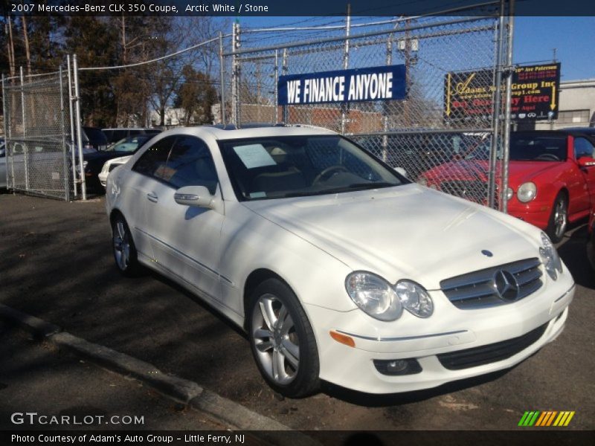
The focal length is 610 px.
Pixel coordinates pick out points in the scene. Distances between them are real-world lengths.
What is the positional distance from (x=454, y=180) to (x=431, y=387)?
4182mm

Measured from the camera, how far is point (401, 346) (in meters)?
3.11

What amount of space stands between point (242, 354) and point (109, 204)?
2.81m

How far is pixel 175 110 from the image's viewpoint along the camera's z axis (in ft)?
135

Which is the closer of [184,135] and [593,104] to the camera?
[184,135]

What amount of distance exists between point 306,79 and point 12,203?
7.29 m

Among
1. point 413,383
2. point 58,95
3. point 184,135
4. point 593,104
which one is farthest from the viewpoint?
point 593,104

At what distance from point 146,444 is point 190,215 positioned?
1877mm

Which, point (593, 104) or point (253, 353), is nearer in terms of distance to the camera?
point (253, 353)

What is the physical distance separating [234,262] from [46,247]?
189 inches

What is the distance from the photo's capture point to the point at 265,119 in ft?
31.1

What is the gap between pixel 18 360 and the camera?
439cm

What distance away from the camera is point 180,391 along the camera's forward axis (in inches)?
146

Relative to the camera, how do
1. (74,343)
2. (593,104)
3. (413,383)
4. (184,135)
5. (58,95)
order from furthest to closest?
(593,104) > (58,95) > (184,135) > (74,343) > (413,383)

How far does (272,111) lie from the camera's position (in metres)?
9.38

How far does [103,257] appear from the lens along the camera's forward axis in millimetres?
7281

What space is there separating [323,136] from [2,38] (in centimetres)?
3435

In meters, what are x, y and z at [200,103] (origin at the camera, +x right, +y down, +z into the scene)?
(-6.01, -7.39, 37.91)

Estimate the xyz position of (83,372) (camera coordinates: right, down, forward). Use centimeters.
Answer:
(-145, 102, 416)

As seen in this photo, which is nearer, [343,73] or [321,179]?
[321,179]

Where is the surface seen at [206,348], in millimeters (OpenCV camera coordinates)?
(-669, 921, 4500)

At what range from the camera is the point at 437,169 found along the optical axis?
727 centimetres

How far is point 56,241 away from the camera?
824cm
